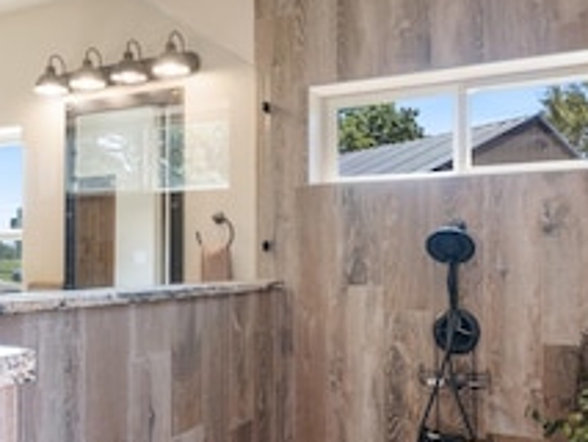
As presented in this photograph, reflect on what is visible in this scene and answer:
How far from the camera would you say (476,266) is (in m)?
2.53

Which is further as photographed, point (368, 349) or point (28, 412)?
point (368, 349)

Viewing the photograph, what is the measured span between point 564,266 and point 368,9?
1.37 m

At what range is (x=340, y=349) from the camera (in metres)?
2.71

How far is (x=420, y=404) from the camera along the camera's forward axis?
8.42 feet

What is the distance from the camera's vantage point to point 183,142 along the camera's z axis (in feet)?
9.98

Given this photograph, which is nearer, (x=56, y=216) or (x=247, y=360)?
(x=247, y=360)

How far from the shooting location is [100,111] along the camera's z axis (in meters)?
3.04

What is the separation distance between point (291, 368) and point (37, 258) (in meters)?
1.30

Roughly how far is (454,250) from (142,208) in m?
1.48

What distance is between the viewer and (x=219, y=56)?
119 inches

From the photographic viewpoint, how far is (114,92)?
9.96 feet

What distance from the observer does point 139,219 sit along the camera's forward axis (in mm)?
2913

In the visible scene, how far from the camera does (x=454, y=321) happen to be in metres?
2.49

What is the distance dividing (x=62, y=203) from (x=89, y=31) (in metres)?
0.90

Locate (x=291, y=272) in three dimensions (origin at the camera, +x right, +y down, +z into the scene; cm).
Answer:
(-3, 25, 283)

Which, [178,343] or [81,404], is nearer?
[81,404]

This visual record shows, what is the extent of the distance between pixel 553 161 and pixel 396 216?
0.66 m

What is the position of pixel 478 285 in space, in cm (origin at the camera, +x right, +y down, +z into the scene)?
(75, 28, 252)

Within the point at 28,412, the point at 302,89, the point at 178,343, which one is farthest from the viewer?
the point at 302,89

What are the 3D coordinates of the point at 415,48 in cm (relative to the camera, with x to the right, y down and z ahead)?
(51, -73, 267)

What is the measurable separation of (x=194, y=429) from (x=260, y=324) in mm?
680

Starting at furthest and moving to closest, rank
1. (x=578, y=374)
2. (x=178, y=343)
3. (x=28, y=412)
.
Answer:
(x=578, y=374) → (x=178, y=343) → (x=28, y=412)
